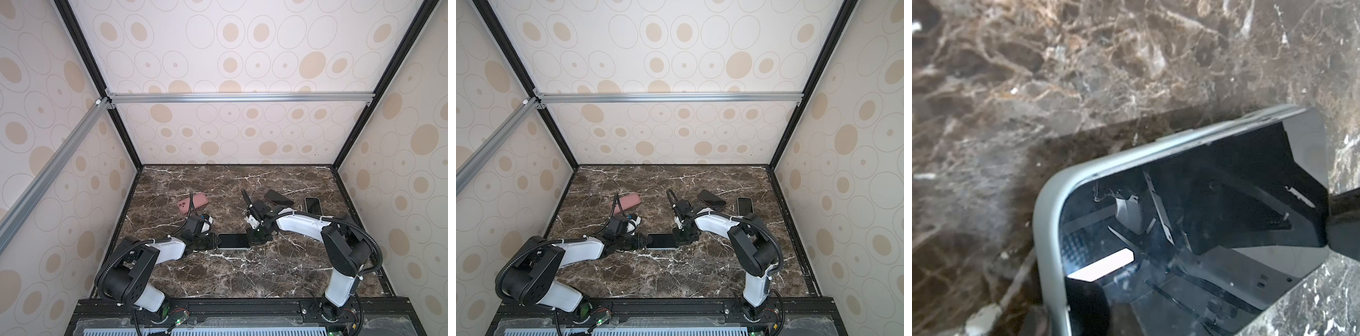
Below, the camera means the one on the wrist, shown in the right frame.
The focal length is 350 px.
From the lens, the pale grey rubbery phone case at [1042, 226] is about 9.0 cm away.
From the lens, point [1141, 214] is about 10.8 cm away.
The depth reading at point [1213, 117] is 15.0 cm.
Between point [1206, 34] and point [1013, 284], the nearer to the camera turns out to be point [1013, 284].
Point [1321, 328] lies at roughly 23.2 cm from the camera.
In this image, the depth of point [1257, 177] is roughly 14.6 cm.
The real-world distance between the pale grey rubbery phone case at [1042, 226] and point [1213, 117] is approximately 8.9 cm.
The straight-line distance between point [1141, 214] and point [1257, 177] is 5.9 cm.
